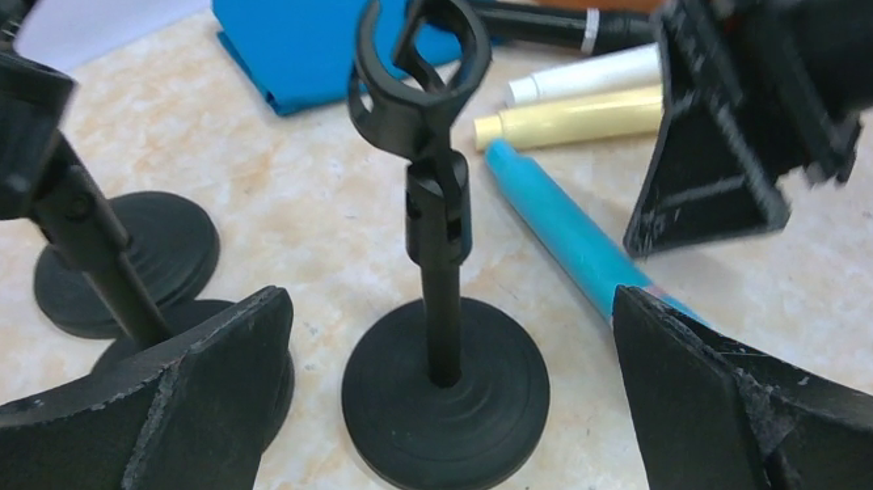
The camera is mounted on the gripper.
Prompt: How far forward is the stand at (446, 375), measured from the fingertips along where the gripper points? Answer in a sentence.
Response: Along the tool axis, the stand at (446, 375) sits beyond the tool tip by 48 mm.

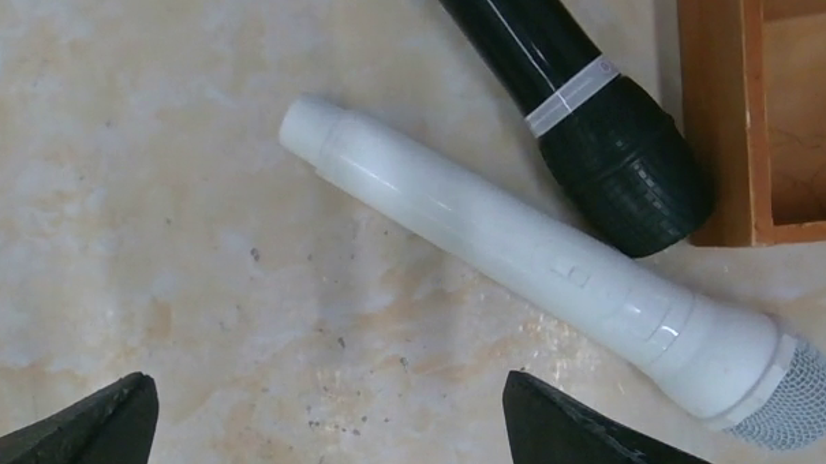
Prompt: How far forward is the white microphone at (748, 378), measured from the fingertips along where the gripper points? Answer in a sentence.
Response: Along the tool axis, the white microphone at (748, 378) sits beyond the tool tip by 29 mm.

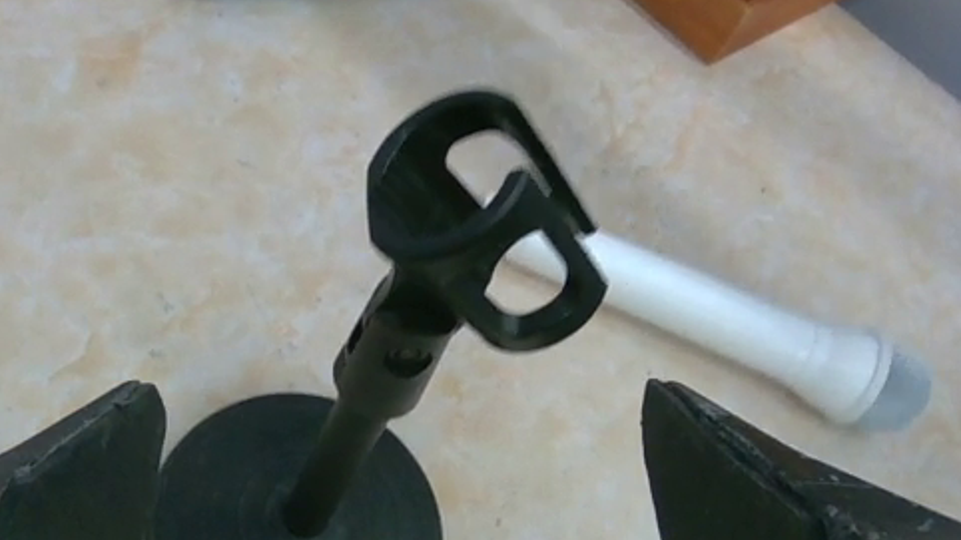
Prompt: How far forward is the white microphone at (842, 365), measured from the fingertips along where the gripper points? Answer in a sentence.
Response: Along the tool axis, the white microphone at (842, 365) sits beyond the tool tip by 162 mm.

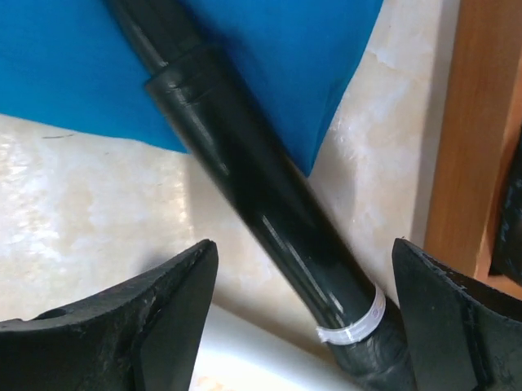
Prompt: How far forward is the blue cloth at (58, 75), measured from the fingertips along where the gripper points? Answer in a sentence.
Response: Along the tool axis, the blue cloth at (58, 75) sits beyond the tool tip by 38 mm.

